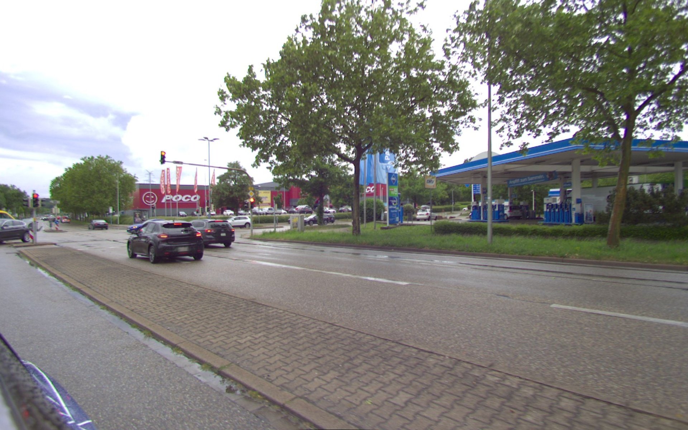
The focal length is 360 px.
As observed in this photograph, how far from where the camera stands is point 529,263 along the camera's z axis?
11.5m

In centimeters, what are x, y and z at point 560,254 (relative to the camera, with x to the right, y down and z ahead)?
(752, 136, 1209)

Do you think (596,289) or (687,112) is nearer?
(596,289)

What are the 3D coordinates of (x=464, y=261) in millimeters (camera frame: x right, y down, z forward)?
(4349, 1593, 12394)

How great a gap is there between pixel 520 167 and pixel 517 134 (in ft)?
52.3

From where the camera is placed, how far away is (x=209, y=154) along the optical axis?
41.0m

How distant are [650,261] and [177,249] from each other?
47.6ft

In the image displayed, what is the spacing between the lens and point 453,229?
2067 centimetres

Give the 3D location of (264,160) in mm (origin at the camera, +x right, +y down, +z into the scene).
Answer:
(-3812, -2664, 18284)

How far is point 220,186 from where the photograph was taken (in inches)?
2059

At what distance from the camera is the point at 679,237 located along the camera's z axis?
14261 millimetres

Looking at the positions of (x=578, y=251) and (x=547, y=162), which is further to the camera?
(x=547, y=162)

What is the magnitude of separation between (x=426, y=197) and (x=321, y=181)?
27.1 m

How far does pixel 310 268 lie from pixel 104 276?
5464 millimetres

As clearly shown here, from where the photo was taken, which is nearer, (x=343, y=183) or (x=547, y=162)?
(x=547, y=162)

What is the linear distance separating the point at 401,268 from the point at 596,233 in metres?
11.2

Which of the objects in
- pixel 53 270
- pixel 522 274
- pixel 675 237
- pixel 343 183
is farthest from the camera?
pixel 343 183

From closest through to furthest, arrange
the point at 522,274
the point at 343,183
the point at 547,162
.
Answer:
1. the point at 522,274
2. the point at 547,162
3. the point at 343,183

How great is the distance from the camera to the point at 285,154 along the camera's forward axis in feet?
60.7

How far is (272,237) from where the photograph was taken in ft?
79.2

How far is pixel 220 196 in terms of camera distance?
2037 inches

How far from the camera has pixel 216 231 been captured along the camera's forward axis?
17912 millimetres

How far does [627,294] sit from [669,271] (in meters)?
4.83
